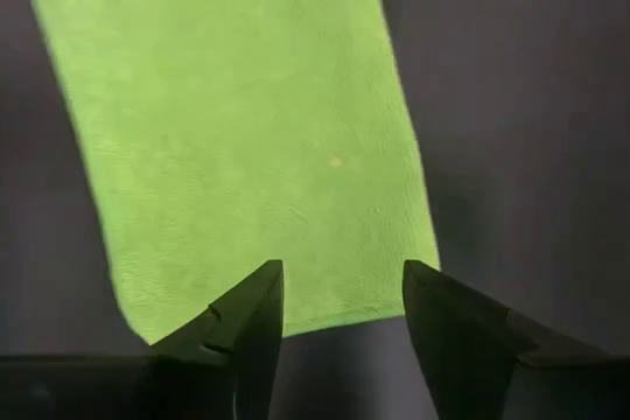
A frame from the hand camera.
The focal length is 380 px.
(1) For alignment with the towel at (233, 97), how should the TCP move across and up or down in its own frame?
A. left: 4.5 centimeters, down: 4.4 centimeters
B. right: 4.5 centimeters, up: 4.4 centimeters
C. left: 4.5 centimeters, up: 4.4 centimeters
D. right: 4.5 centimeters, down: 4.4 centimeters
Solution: C
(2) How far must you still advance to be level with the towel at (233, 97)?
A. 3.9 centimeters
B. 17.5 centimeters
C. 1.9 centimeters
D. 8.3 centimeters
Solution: D
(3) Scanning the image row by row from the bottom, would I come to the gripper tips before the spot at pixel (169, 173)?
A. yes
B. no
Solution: A
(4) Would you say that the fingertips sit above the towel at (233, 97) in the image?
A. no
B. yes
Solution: A
